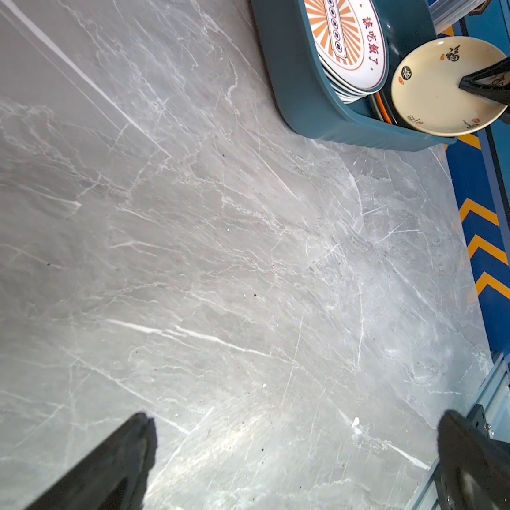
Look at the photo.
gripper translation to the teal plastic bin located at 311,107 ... right: 0.018 m, up: 0.083 m, forward: 0.237 m
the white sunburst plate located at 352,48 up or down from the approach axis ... up
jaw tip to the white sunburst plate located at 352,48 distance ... 0.388 m
